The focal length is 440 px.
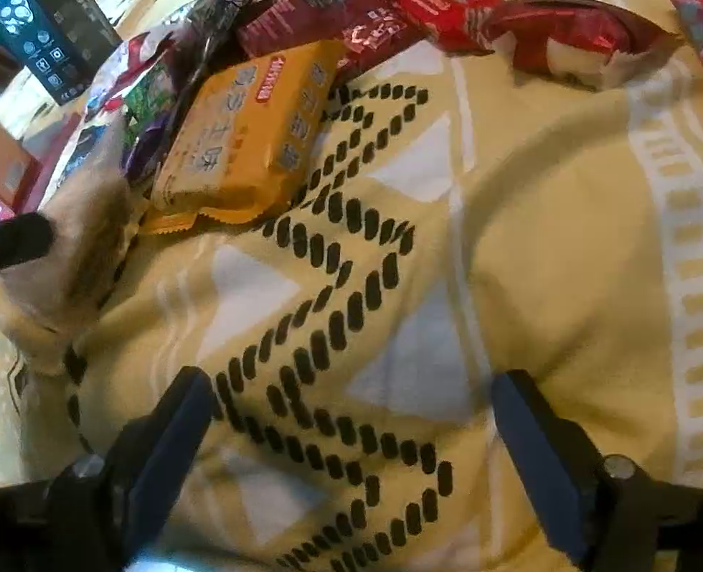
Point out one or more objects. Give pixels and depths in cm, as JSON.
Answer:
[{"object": "orange packet", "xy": [252, 127], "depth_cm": 16.1}, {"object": "dark upright box", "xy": [41, 34], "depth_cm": 33.5}]

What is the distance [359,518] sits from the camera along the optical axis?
0.120 metres

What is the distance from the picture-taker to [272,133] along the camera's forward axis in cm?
15.4

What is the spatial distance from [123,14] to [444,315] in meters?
0.723

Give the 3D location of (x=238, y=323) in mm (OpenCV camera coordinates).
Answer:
(-35, 12, 135)

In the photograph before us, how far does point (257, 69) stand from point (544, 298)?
15.4 centimetres

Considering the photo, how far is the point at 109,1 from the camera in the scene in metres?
0.677

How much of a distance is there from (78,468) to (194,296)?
0.280ft

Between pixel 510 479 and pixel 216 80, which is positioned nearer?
pixel 510 479

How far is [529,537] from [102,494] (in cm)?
10.5

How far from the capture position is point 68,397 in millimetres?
171

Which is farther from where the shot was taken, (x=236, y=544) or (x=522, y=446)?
(x=236, y=544)

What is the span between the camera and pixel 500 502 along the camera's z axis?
10.5cm

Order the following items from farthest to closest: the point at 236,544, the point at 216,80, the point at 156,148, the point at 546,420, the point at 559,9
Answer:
the point at 156,148 → the point at 216,80 → the point at 236,544 → the point at 559,9 → the point at 546,420

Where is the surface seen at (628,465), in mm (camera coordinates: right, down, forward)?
(55, 36, 70)

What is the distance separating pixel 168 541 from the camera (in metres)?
0.166

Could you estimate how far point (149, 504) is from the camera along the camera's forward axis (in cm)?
7.2

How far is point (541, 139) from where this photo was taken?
4.35 inches
